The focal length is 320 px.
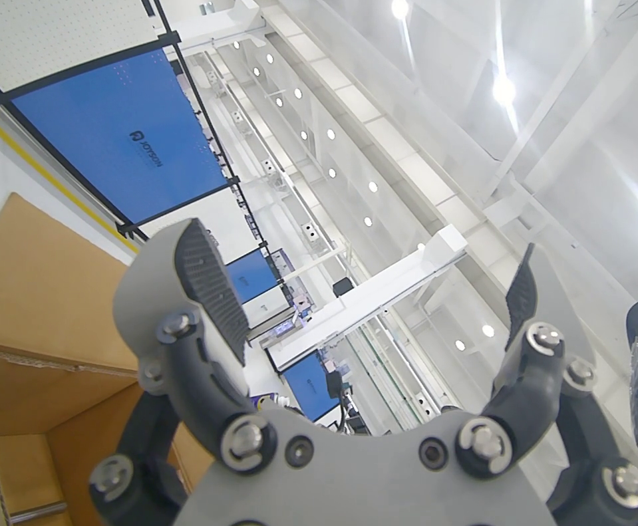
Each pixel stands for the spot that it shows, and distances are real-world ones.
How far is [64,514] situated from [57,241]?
1.227 ft

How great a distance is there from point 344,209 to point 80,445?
773.8cm

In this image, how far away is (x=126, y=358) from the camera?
463 millimetres

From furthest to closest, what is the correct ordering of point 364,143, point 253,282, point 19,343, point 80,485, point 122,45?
1. point 364,143
2. point 253,282
3. point 122,45
4. point 80,485
5. point 19,343

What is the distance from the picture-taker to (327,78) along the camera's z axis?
6.314 metres

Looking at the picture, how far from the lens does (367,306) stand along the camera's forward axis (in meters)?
6.090

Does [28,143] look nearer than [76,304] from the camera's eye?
No

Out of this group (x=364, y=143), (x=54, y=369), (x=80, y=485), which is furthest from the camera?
(x=364, y=143)

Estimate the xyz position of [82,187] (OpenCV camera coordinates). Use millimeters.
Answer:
(-1772, -563, 2508)

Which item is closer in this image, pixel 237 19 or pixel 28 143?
pixel 28 143

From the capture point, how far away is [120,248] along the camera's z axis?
2.884 metres

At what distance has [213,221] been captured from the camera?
3484mm

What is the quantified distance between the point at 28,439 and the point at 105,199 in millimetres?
2680

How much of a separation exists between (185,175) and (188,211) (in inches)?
18.24

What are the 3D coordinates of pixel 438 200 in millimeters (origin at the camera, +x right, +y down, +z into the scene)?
(2172, -1130, 5510)

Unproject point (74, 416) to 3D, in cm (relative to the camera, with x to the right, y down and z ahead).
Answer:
(-35.3, 22.1, 51.1)

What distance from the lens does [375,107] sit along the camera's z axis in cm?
612.6

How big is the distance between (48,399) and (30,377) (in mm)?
85

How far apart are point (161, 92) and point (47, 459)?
2.290 m

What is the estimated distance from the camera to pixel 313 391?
255.33 inches

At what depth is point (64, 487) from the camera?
1.554 ft

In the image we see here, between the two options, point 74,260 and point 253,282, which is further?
point 253,282

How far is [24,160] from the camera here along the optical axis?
1.989m
